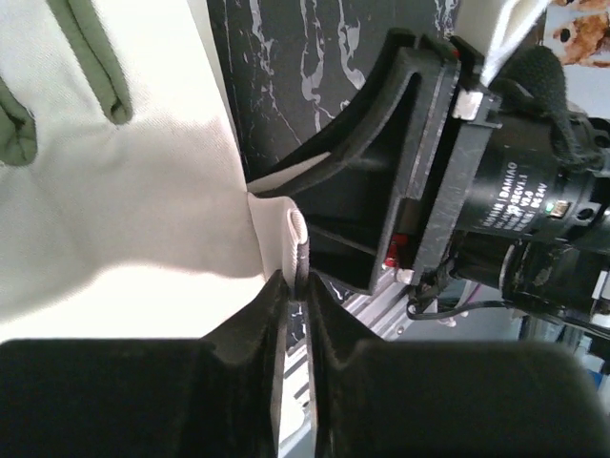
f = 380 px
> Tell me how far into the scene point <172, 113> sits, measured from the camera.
About 15.5 cm
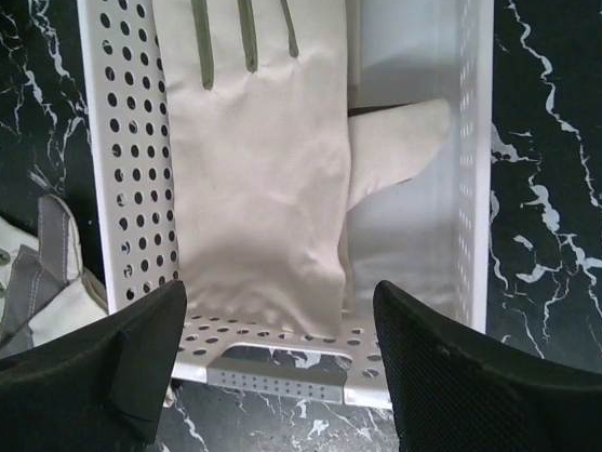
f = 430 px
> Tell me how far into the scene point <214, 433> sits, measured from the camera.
About 34.6 cm
